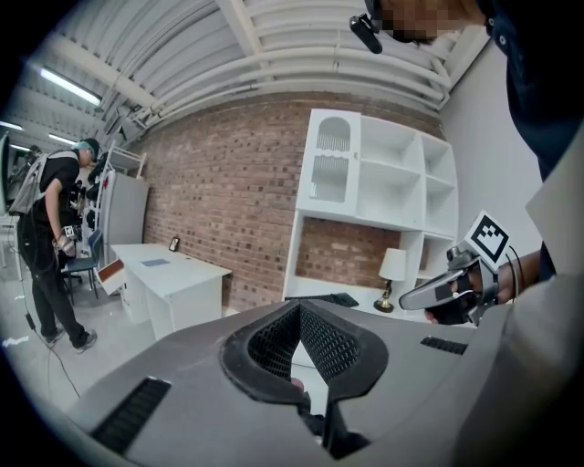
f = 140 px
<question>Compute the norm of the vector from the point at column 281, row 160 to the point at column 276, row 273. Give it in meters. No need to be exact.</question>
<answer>0.90 meters</answer>
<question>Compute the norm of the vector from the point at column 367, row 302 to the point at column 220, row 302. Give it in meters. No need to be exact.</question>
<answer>1.09 meters</answer>
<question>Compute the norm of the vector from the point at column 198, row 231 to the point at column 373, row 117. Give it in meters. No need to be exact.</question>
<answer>1.91 meters</answer>
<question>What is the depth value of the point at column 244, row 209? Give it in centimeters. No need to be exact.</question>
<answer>108 centimeters</answer>
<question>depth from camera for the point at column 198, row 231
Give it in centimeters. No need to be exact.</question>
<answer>115 centimeters</answer>
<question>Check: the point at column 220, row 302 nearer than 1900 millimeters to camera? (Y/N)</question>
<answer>Y</answer>
